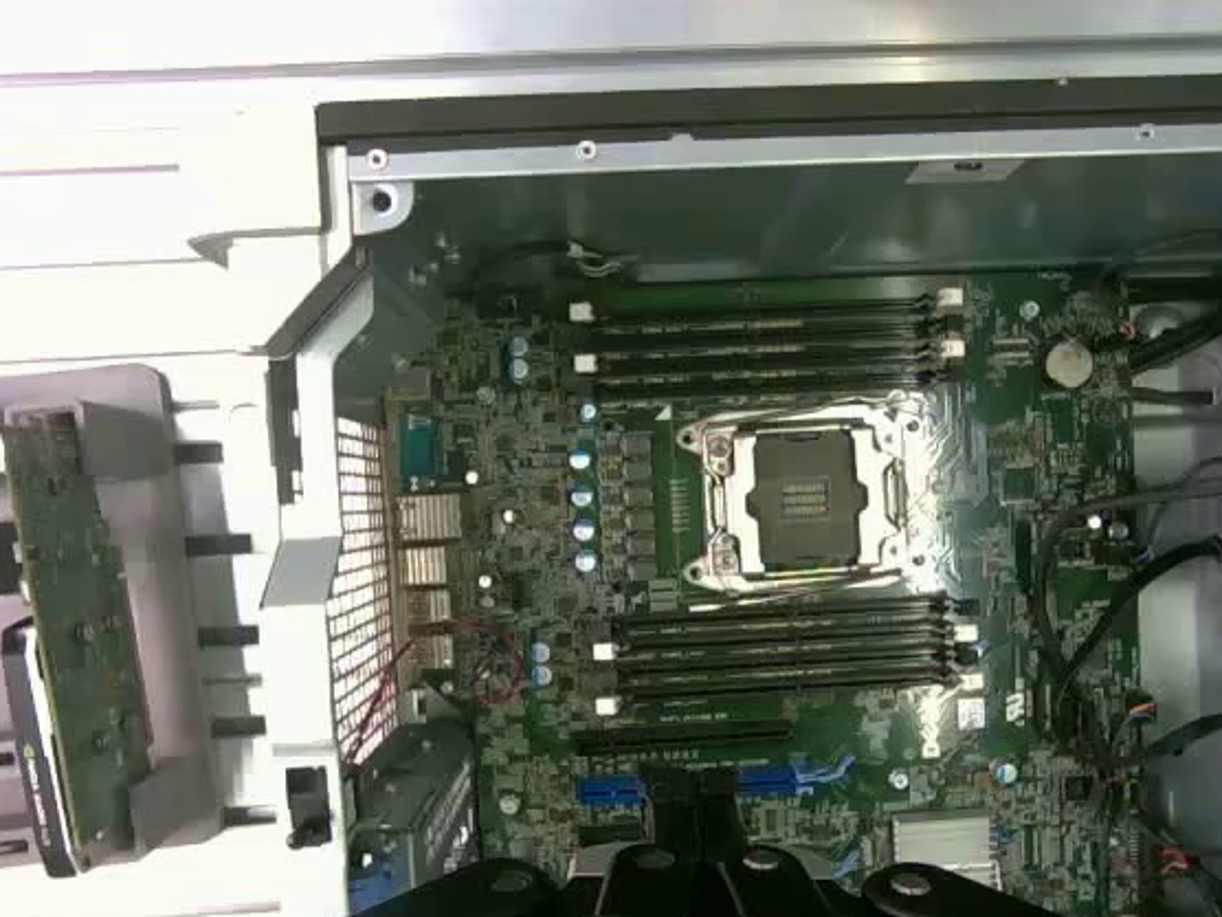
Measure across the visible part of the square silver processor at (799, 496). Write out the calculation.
True size ≈ 9.2 cm
Endpoints: (707, 505), (924, 486)
Apparent size = sqrt((924 - 707)^2 + (505 - 486)^2) = 218 px
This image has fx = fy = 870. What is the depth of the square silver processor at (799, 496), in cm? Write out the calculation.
Distance from the camera = focal length * true size / apparent size = 870 * 9.2 / 218 = 36.7 cm
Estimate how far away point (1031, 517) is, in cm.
36.5
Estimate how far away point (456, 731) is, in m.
0.354
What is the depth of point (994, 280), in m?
0.362
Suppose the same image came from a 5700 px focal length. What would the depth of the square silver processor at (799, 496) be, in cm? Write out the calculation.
Distance from the camera = focal length * true size / apparent size = 5700 * 9.2 / 218 = 240.6 cm
